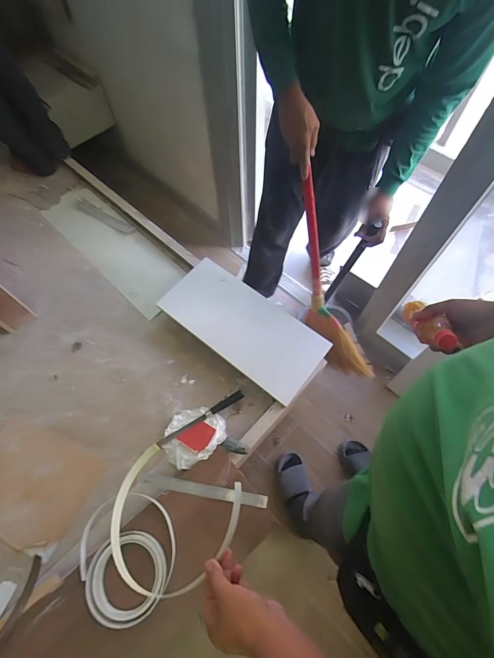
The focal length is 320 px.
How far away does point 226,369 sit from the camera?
1058 millimetres

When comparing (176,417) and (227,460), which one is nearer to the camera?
(227,460)

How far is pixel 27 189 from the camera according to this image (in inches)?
57.68

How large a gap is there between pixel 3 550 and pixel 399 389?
4.400 ft

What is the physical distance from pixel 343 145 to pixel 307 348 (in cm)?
58.5

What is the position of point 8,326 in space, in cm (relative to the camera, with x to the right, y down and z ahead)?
(-81.1, -0.7, 110.2)

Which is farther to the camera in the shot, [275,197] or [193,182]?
[193,182]

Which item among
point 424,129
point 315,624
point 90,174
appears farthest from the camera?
point 90,174

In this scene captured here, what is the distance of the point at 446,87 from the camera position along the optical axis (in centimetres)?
74.2

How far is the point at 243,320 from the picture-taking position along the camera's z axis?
1.052 metres

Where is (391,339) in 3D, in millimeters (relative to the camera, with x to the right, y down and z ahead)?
(567, 43, 1274)

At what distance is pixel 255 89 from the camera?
3.536 ft

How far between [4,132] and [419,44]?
4.943 ft

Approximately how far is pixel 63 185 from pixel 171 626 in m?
1.637

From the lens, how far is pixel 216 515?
2.672 feet

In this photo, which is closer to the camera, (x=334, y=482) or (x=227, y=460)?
(x=227, y=460)

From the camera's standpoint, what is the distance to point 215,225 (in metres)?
1.739

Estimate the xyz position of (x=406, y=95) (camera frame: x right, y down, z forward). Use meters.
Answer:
(0.398, -0.583, 0.810)

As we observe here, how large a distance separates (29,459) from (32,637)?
404 mm

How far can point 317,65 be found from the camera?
2.270ft

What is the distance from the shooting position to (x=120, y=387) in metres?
1.028

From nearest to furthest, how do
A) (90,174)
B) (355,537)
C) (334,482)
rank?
(355,537), (334,482), (90,174)

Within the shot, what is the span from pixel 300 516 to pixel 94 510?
62.6 cm
